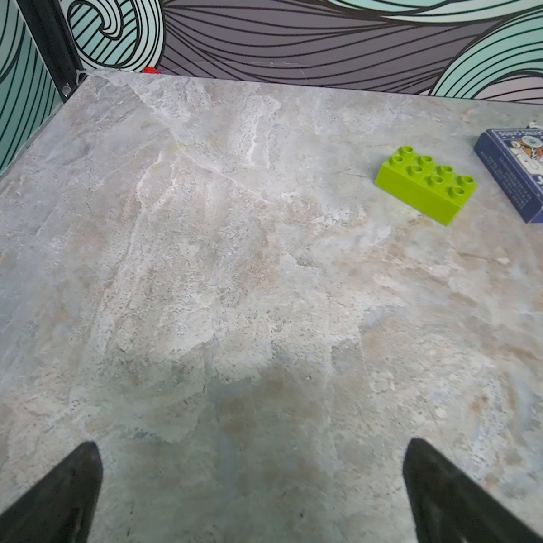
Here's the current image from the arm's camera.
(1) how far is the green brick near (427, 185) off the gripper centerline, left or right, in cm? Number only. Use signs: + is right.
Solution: 13.4
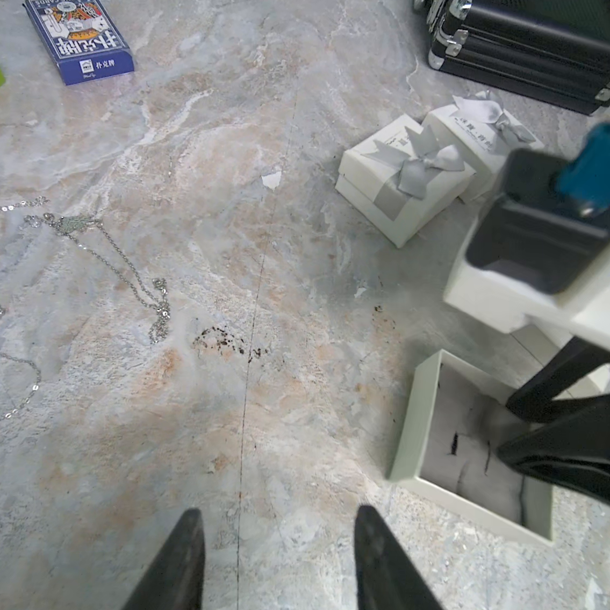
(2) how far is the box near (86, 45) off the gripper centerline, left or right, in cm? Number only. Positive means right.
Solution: -15.8
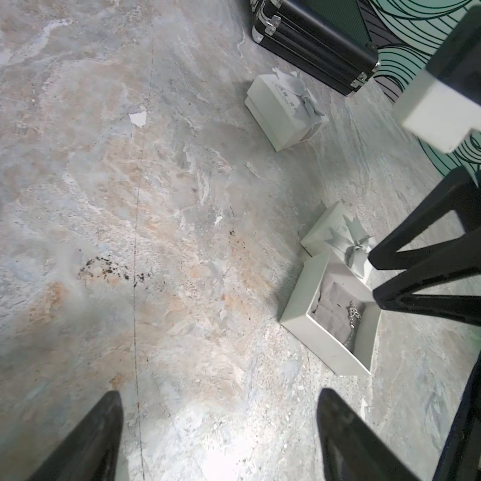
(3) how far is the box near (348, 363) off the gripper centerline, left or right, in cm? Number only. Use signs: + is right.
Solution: 10.7
